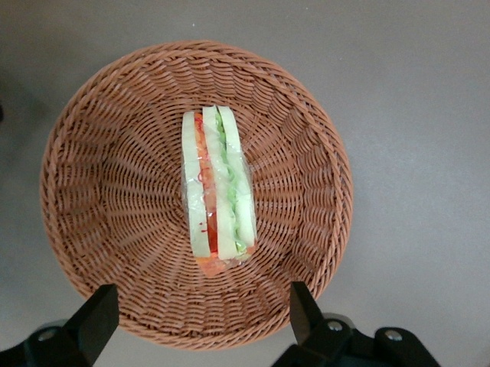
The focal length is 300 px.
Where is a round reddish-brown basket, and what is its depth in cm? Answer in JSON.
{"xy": [115, 191], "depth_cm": 31.7}
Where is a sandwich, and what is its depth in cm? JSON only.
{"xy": [218, 187], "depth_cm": 22.3}
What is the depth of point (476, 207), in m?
0.32
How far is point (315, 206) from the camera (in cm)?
29.7
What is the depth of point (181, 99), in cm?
29.7
